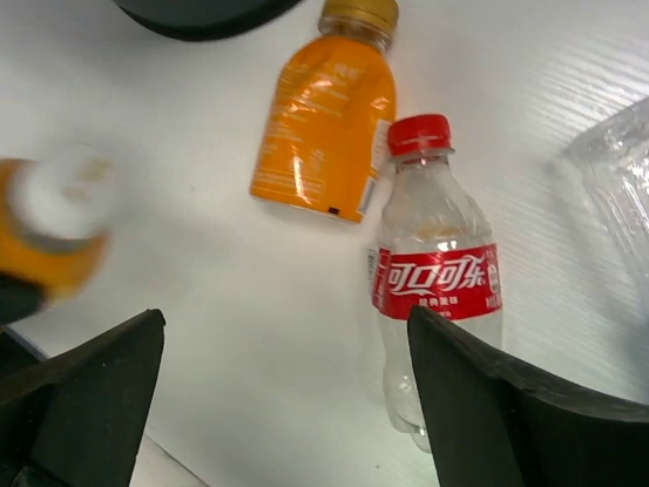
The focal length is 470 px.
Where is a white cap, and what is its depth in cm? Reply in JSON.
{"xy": [62, 195], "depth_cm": 15.4}
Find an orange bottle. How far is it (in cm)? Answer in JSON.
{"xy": [324, 151], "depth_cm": 22.6}
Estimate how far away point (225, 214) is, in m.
0.310
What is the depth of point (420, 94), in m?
0.256
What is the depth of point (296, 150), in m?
0.225
